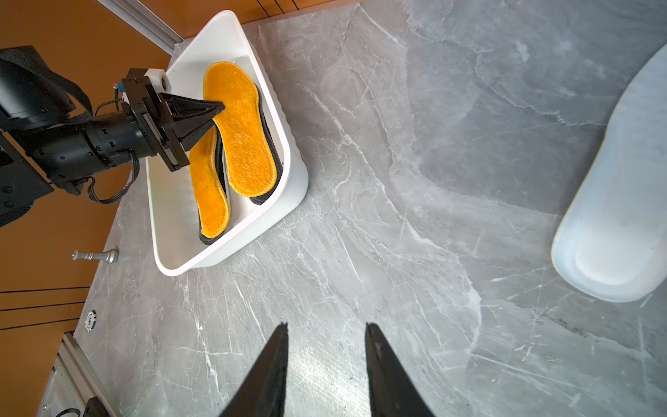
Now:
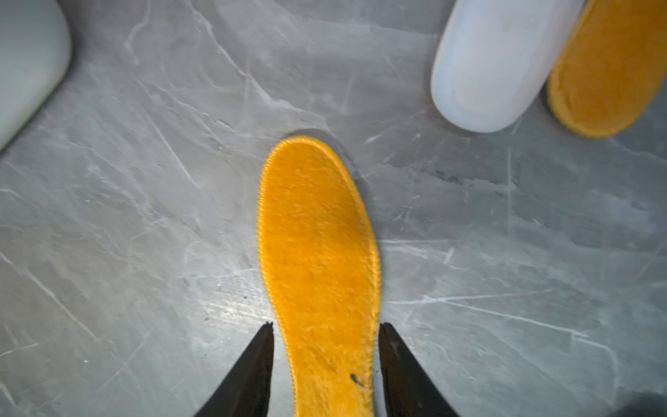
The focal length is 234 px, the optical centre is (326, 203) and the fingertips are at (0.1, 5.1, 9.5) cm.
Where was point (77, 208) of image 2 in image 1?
[286, 276]
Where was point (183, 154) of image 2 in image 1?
[355, 259]
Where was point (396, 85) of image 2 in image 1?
[520, 245]
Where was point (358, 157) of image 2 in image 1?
[484, 290]
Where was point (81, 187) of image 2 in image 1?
[291, 264]
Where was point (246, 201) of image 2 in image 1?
[392, 300]
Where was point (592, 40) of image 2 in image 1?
out of view
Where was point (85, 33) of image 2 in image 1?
[313, 182]
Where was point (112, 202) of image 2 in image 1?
[306, 277]
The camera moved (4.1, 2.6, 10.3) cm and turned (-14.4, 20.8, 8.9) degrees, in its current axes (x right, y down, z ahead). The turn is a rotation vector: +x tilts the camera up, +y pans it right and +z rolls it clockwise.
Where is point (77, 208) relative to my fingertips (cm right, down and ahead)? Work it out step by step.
Match in image 1: (286, 276)
Lens distortion: small
With the camera's turn undone = (286, 276) rotated by (14.4, -20.8, -8.9) degrees = (202, 232)
Shift in x = 202 - 77 = 125 px
Pixels from centre = 202 - 326 = -124 px
Depth = (focal length * move right - pixels from centre * move ahead) / shift = (234 * 4.1 - (-124) * 10.3) / 125 = (959.4 - (-1277.2)) / 125 = 2236.6 / 125 = 17.9 cm
Right of the camera = (x - centre x) * depth / focal length = (77 - 326) * 17.9 / 234 = -19.0 cm
Down from the camera = (y - centre y) * depth / focal length = (208 - 203) * 17.9 / 234 = 0.4 cm
Offset = (right, down, depth) - fingertips = (-19.0, 0.4, 17.9) - (0.1, 5.1, 9.5) = (-19.1, -4.7, 8.4) cm
Between the fingers? no
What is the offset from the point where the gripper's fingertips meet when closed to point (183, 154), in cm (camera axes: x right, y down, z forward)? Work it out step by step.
Match in image 1: (355, 259)
Lens distortion: small
With the camera's turn undone = (355, 259) rotated by (14.4, -20.8, -8.9) degrees = (273, 201)
Shift in x = 273 - 183 = 90 px
Pixels from centre = 273 - 326 = -53 px
Depth = (focal length * move right - pixels from centre * move ahead) / shift = (234 * 4.1 - (-53) * 10.3) / 90 = (959.4 - (-545.9)) / 90 = 1505.3 / 90 = 16.7 cm
Right of the camera ~ -10.2 cm
Down from the camera ~ -3.3 cm
Offset = (right, down, depth) - fingertips = (-10.2, -3.3, 16.7) - (0.1, 5.1, 9.5) = (-10.3, -8.4, 7.2) cm
Between the fingers? no
